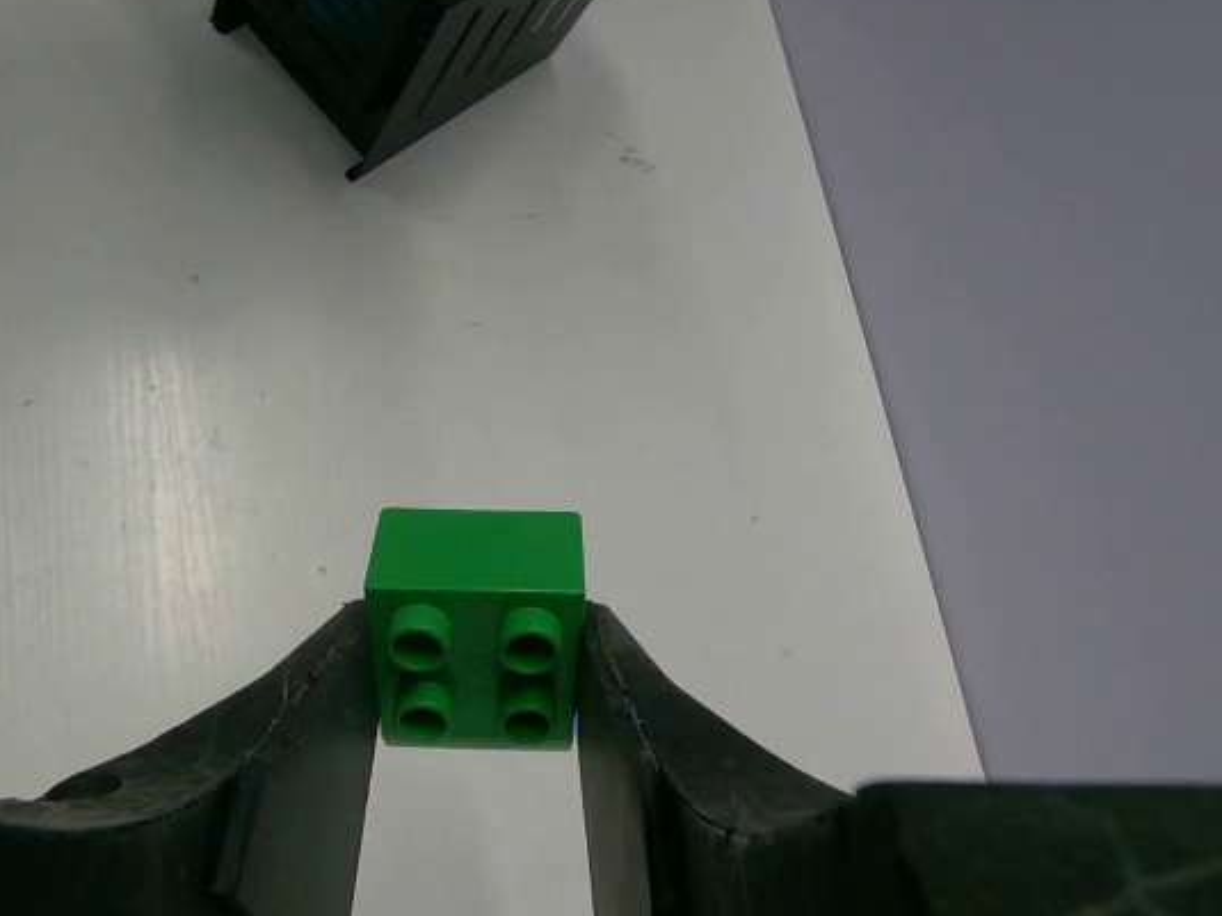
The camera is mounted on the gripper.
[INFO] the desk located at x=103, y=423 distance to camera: 38.6 cm
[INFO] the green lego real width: 3.1 cm
